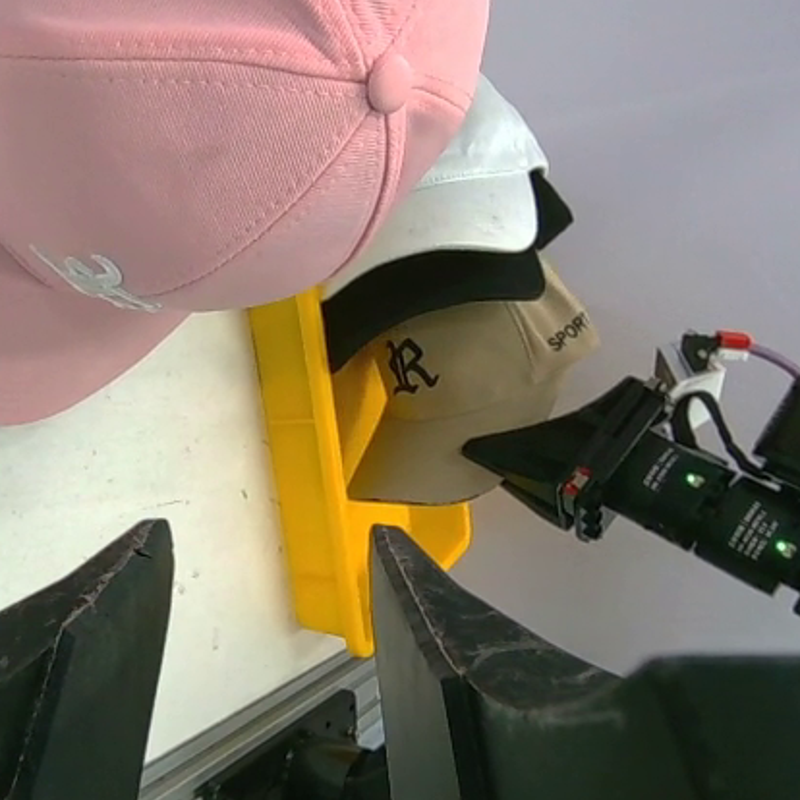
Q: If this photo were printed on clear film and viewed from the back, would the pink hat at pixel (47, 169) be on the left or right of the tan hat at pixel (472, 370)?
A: right
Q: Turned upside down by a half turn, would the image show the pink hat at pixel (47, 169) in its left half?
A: no
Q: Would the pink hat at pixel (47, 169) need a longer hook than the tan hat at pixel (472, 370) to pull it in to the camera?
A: no
